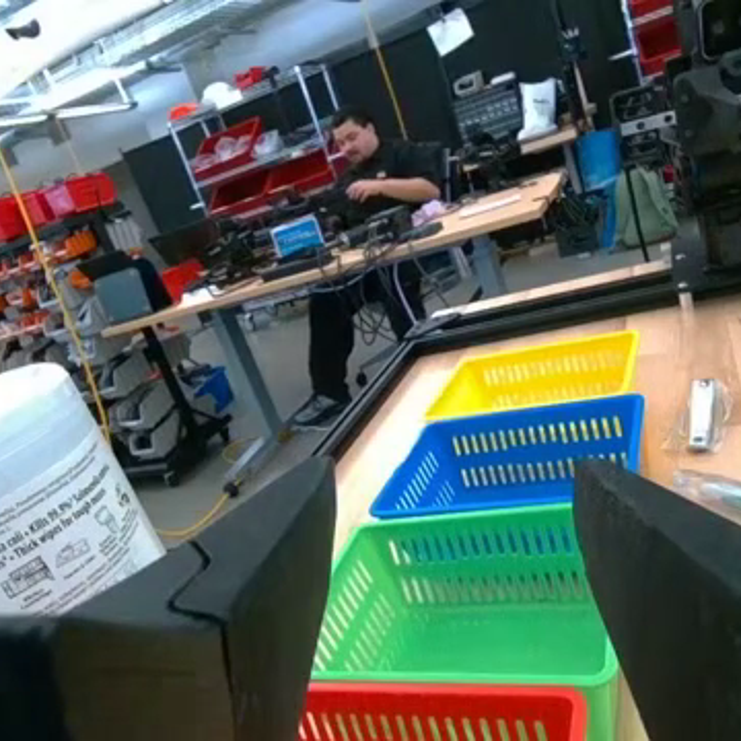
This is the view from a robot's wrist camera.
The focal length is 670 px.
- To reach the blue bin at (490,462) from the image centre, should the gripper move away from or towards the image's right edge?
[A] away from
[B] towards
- B
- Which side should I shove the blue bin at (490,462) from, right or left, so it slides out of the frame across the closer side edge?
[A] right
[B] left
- B
